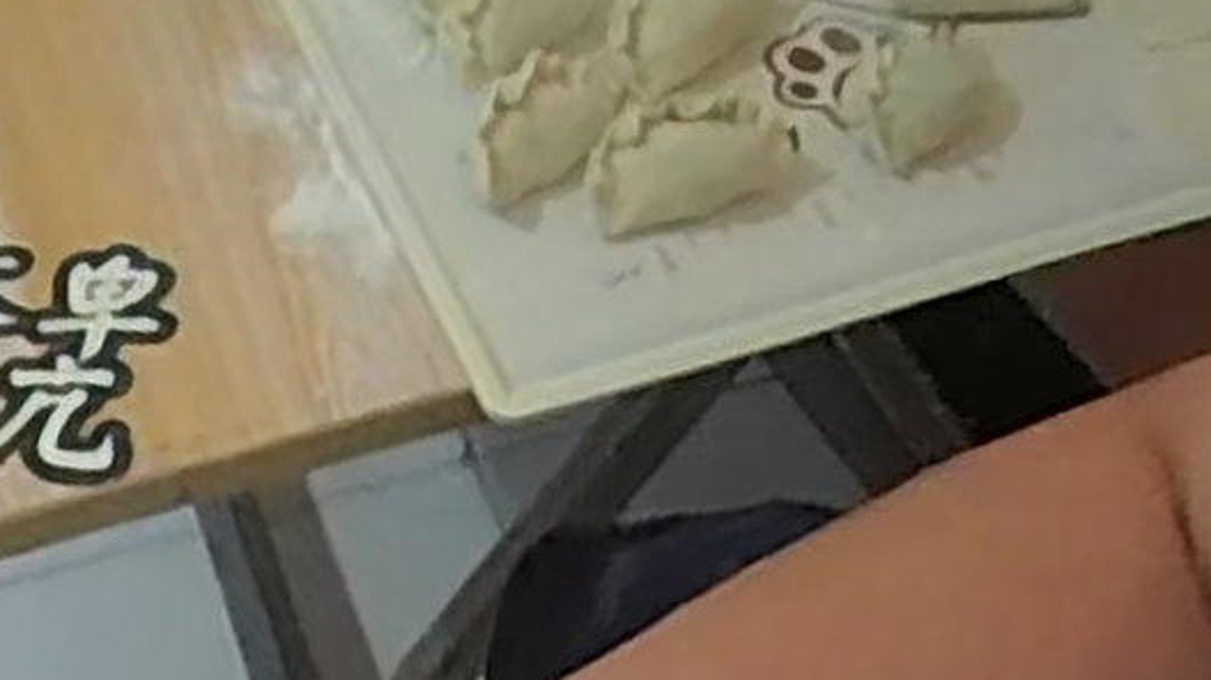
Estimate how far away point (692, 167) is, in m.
0.466
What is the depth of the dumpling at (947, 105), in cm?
49.2
